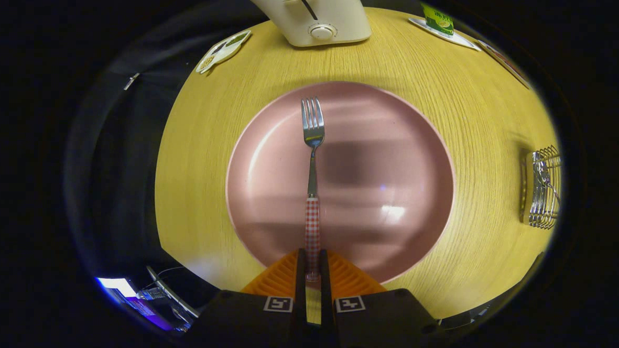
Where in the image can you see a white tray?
(457, 39)

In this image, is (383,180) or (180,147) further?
(180,147)

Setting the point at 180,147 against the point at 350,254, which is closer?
the point at 350,254

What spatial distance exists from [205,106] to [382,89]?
0.29 metres

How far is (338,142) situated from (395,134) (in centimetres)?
5.3

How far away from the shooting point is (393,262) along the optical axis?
0.11 m

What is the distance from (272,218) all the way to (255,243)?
36 millimetres

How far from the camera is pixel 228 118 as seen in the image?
0.715 feet

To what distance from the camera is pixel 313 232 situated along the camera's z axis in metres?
0.14

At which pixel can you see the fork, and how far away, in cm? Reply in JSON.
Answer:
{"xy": [312, 163], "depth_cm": 15.6}

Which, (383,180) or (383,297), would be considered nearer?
(383,297)

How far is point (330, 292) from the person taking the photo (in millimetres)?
72

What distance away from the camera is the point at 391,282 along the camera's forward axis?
122mm

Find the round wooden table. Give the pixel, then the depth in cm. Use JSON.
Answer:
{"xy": [210, 147], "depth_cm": 22.3}

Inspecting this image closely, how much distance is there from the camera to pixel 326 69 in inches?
6.94

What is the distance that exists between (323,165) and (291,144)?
0.04 m

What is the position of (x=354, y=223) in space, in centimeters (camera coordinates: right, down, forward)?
(3.9, 4.9, 14.1)

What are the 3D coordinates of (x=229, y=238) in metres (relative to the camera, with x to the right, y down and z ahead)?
(-0.106, 0.095, 0.193)

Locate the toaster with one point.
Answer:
(314, 19)

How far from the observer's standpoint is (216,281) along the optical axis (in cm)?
20.2

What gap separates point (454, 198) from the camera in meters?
0.09

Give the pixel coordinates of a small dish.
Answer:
[222, 50]
